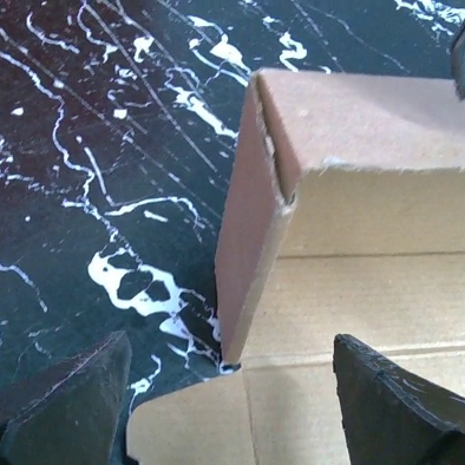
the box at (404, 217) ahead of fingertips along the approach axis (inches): 2.5
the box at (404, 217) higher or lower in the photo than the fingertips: higher
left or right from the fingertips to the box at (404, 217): right
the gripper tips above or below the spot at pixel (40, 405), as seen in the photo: above
